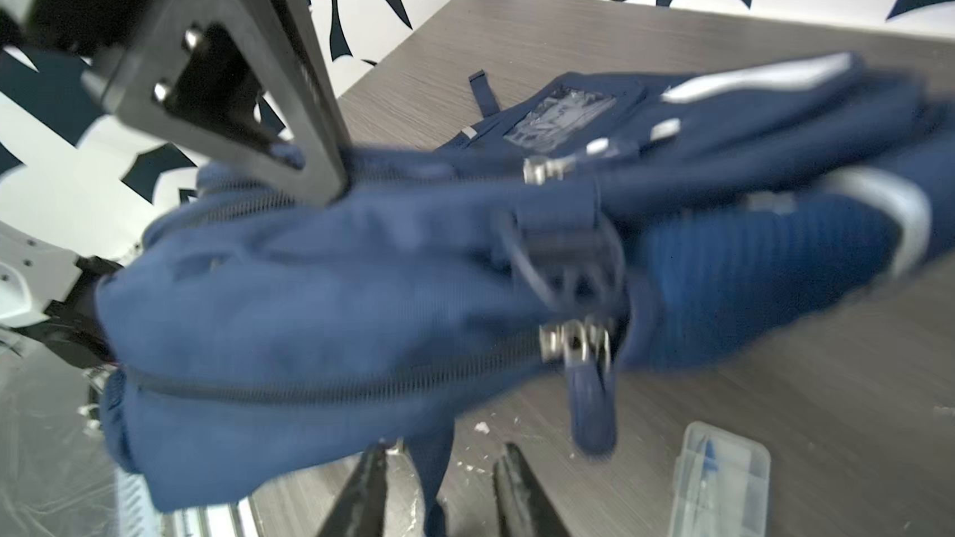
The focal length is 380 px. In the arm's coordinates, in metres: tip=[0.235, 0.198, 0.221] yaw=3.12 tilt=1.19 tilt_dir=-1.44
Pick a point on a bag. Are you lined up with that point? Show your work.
Bag: at (641, 218)
Spot straight below the gripper: (554, 533)
Error right in the picture ~ 0.068 m
Error up in the picture ~ 0.066 m
Picture right, in the arm's axes = (cos(yaw), sin(yaw)) = (cos(3.12), sin(3.12)) = (-1.000, 0.022)
Picture up, in the arm's axes = (-sin(yaw), cos(yaw)) = (-0.022, -1.000)
Move = error right * picture right + error up * picture up = 0.068 * (-1.000, 0.022) + 0.066 * (-0.022, -1.000) = (-0.069, -0.065) m
New position = tip + move = (0.235, 0.198) + (-0.069, -0.065) = (0.166, 0.133) m
Distance to move = sqrt((-0.069)**2 + (-0.065)**2) = 0.095 m
Lined up (within 0.02 m)? 0.095 >= 0.02, so no
